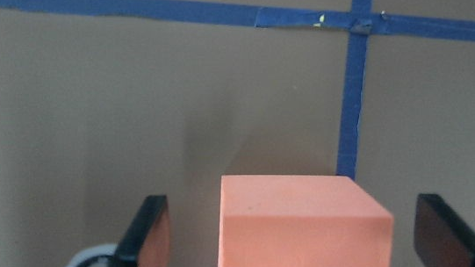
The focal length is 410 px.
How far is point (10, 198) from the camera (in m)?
0.192
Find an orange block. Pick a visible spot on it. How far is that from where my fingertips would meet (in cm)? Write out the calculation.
Where the fingertips would meet: pixel (290, 206), depth ≈ 15.9 cm
Orange block: pixel (305, 240), depth ≈ 14.2 cm
Forward = object depth - fingertip depth = 14.2 - 15.9 = -1.7 cm
Right of the fingertips ≈ 0.4 cm
Down from the fingertips ≈ 0.8 cm
Total distance = √(forward² + right² + down²) = √((-1.7)² + 0.4² + 0.8²) = 1.9 cm
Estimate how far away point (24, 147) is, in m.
0.190
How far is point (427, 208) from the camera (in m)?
0.135
